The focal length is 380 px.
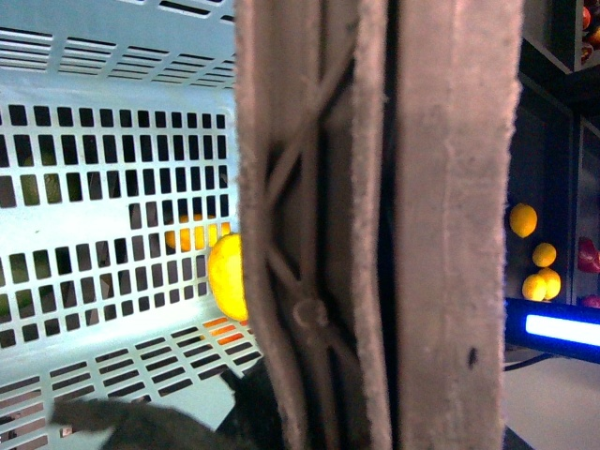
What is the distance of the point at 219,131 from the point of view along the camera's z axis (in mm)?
340

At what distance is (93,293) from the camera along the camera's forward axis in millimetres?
298

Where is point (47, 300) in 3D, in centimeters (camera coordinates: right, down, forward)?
(-19.2, 5.3, 28.2)

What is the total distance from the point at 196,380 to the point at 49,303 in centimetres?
12.8

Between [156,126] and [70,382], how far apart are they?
0.673ft

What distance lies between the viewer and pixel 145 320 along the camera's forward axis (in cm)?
32.3

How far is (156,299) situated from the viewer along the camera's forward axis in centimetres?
32.8

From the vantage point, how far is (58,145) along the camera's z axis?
0.873 feet

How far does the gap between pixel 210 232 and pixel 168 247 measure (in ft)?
0.130

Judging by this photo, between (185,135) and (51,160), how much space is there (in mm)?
101

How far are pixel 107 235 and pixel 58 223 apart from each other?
3.4 cm

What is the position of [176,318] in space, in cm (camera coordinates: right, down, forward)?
(-11.1, 8.0, 33.8)

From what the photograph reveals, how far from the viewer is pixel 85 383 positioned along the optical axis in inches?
10.58

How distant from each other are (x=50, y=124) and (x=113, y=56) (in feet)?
0.290

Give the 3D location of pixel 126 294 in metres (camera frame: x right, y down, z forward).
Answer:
(-0.145, 0.054, 0.312)

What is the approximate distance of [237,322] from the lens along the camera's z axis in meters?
0.341

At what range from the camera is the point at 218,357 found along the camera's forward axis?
0.299 m

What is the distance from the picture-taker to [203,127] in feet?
1.090
